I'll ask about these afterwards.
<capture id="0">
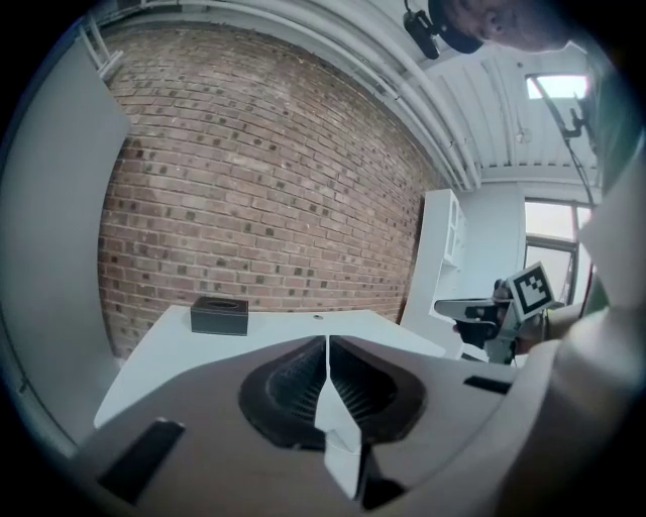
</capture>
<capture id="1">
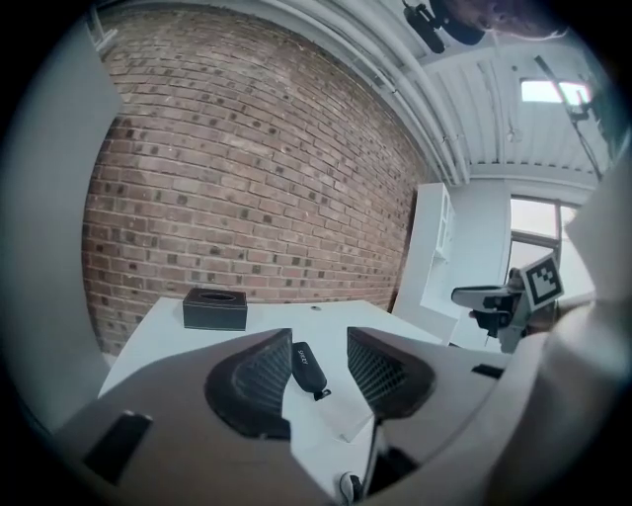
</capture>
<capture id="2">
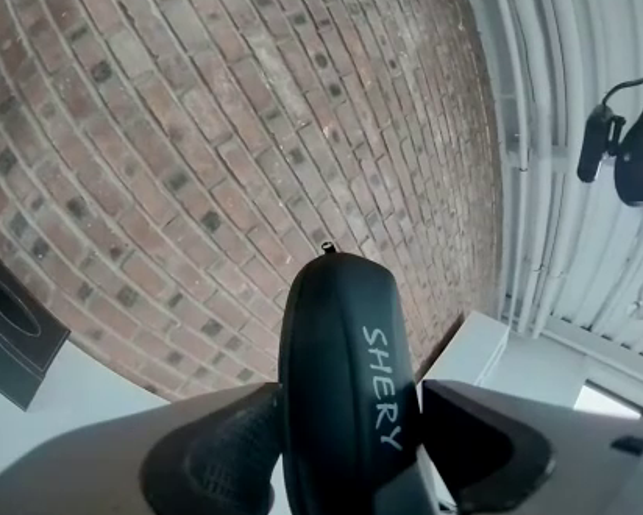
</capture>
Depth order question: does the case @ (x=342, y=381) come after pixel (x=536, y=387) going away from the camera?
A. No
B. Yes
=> A
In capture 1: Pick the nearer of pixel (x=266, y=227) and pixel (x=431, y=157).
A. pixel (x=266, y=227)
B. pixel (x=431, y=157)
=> A
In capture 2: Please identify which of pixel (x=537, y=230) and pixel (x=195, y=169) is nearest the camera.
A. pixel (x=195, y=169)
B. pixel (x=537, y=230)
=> A
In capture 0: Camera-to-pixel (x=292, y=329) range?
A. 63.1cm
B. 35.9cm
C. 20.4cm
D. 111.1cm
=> A
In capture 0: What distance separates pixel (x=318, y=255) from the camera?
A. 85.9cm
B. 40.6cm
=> A
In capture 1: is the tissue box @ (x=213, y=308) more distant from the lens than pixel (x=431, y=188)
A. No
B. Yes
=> A
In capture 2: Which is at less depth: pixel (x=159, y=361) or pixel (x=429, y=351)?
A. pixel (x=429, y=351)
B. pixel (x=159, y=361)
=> B
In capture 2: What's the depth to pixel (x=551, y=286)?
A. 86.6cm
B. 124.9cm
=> B
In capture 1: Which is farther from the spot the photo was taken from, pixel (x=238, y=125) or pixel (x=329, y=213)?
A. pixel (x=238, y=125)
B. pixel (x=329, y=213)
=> B
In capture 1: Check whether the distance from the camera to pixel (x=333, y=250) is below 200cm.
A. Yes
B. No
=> A
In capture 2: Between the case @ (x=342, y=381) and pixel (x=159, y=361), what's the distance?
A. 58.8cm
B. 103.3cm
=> A
